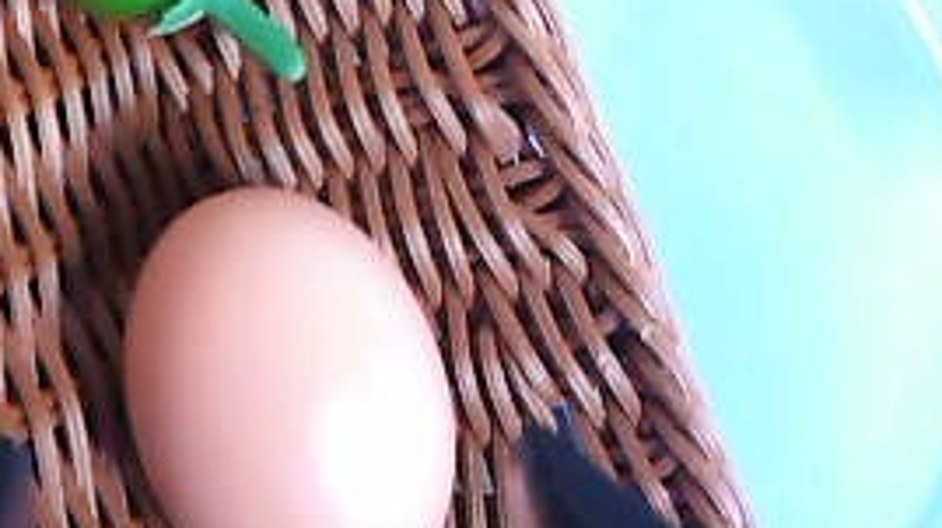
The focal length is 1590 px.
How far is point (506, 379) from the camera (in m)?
0.237
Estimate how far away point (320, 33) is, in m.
0.242
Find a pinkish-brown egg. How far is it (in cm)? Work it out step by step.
Position in the image: (285, 372)
Opposite edges: (127, 405), (449, 405)
Size in the image = 449 - 127 = 322 px
True size ≈ 4.4 cm
Distance = focal length × true size / size in the image = 1590 × 4.4 / 322 = 21.7 cm
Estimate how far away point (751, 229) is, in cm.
35.1
